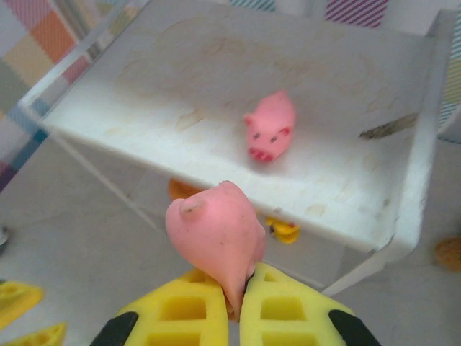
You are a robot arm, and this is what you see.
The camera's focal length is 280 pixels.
Tearing strips off a print of this image starting at its bottom, which of the carried pig at pixel (217, 233) or the resting pig at pixel (271, 134) is torn away first?

The carried pig

Would a line sliding down from the top of the photo reach the resting pig at pixel (271, 134) before the carried pig at pixel (217, 233)?

Yes

